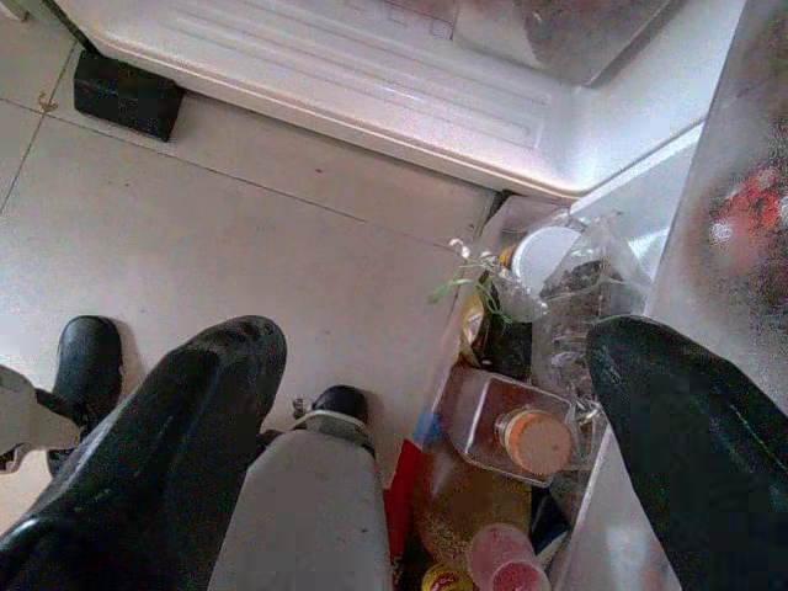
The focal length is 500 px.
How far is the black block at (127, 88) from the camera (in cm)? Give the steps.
True size: about 7.2 cm
Edge pixels: (115, 123), (135, 68)
Apparent size = sqrt((135 - 115)^2 + (123 - 68)^2) = 59 px
Distance from the camera = focal length * true size / apparent size = 500 * 7.2 / 59 = 61.0 cm
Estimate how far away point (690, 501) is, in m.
0.074
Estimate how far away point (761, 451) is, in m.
0.063
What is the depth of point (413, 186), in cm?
63.9
